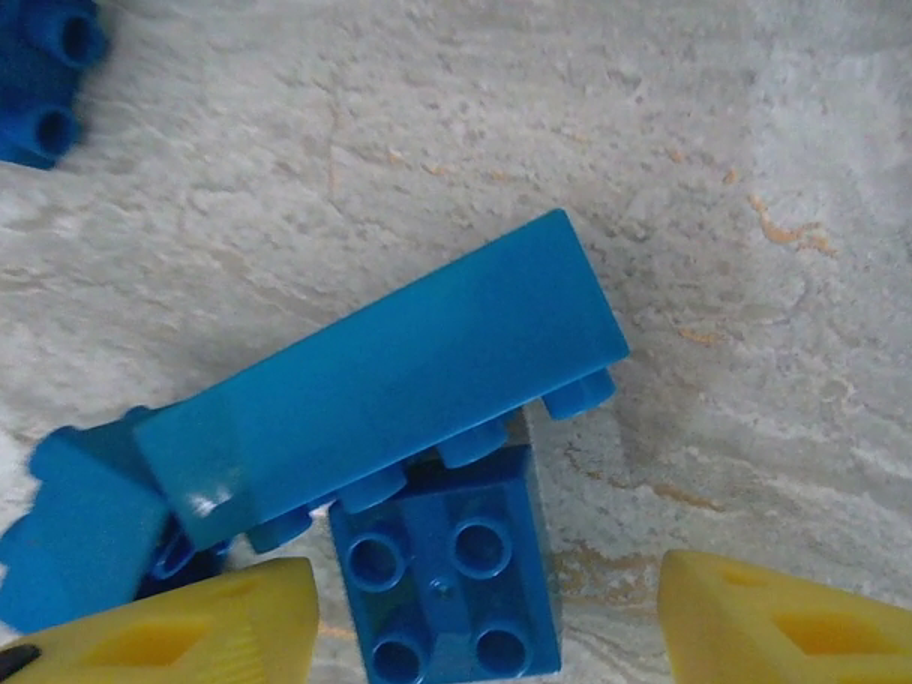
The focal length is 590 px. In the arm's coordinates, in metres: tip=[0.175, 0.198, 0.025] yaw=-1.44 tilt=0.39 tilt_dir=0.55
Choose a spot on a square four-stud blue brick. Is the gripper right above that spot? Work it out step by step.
Square four-stud blue brick: at (449, 593)
Going straight down, the gripper lands at: (488, 582)
Gap right in the picture ≈ -0.005 m
Gap up in the picture ≈ 0.001 m
Picture right, in the arm's axes = (cos(yaw), sin(yaw)) = (cos(-1.44), sin(-1.44)) = (0.130, -0.991)
Picture up, in the arm's axes = (-sin(yaw), cos(yaw)) = (0.991, 0.130)
Move = gap right × picture right + gap up × picture up = -0.005 × (0.130, -0.991) + 0.001 × (0.991, 0.130) = (0.000, 0.005) m
Goal = tip + move = (0.175, 0.198) + (0.000, 0.005) = (0.175, 0.203) m
Length of the move = √(0.000² + 0.005²) = 0.005 m
Lined up (within 0.02 m)? 0.005 < 0.02, so yes
